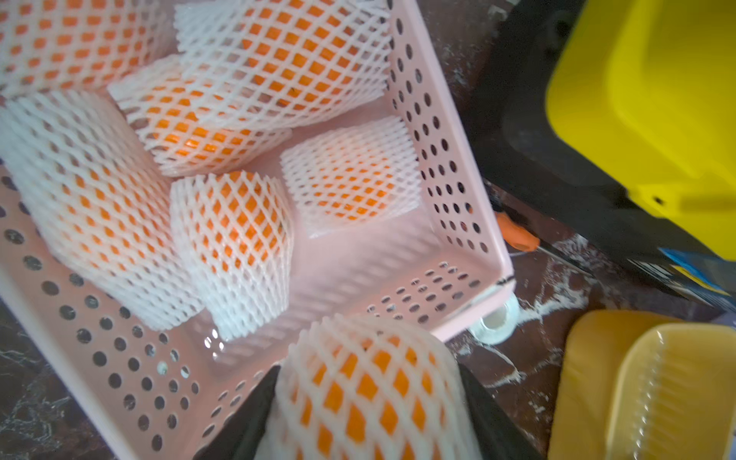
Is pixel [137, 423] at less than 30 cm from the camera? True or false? True.
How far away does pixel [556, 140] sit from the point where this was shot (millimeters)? That's 120 mm.
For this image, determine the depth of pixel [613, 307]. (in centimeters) Close to 30.3 cm.
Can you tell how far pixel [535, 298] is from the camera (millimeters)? Close to 282 mm.
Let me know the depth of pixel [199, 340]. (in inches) 8.5 in or so.
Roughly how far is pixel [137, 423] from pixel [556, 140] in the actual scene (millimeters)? It's about 267 mm.
